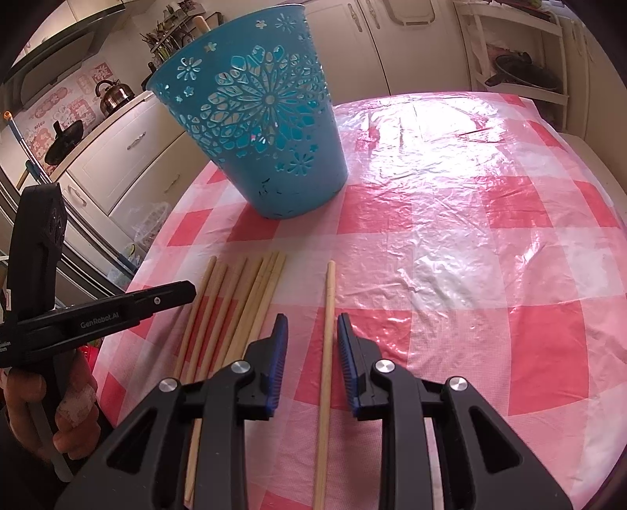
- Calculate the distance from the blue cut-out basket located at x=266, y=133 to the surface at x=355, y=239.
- They're about 9.2 cm apart.
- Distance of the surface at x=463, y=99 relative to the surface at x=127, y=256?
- That's roughly 111.2 cm.
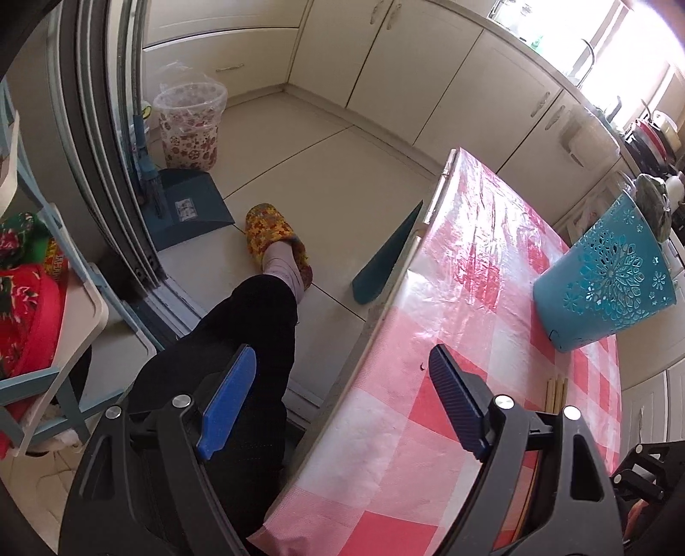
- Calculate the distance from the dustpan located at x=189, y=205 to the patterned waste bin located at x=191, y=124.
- They're about 22.9 cm apart.
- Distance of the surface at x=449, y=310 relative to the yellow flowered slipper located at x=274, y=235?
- That's roughly 46.1 cm.
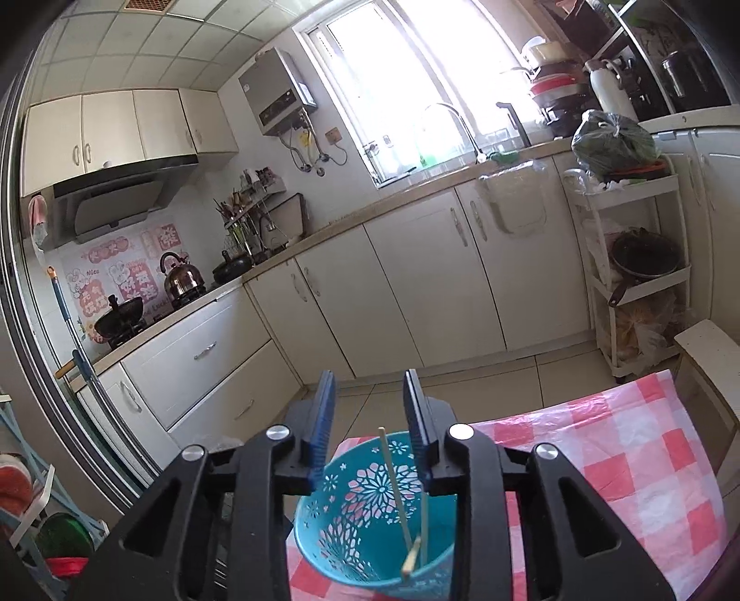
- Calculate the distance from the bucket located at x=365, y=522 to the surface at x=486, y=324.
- They're about 94.4 cm apart.
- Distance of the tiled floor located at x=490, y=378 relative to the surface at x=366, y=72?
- That's roughly 173.9 cm.
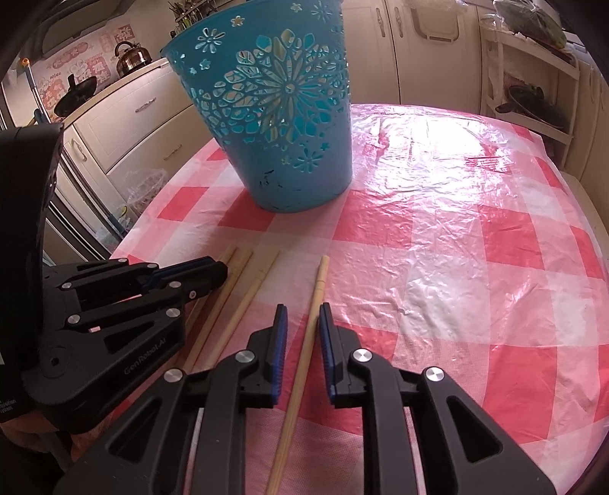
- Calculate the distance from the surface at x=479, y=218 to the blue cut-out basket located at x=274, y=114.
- They're about 16.0 cm apart.
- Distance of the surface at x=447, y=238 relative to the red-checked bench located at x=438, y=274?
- That's roughly 3.1 cm.
